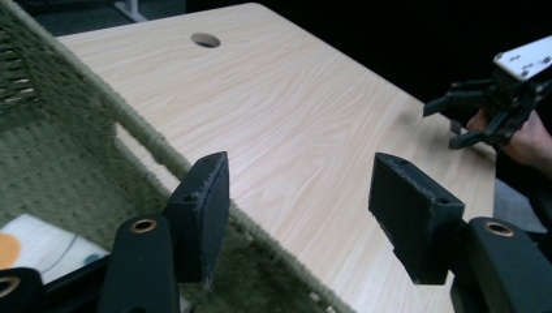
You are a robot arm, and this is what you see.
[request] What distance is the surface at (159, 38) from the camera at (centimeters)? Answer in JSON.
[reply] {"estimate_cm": 44.1}
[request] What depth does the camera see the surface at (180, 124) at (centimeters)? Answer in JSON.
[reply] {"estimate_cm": 33.3}
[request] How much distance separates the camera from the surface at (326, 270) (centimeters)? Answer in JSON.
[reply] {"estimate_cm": 26.4}
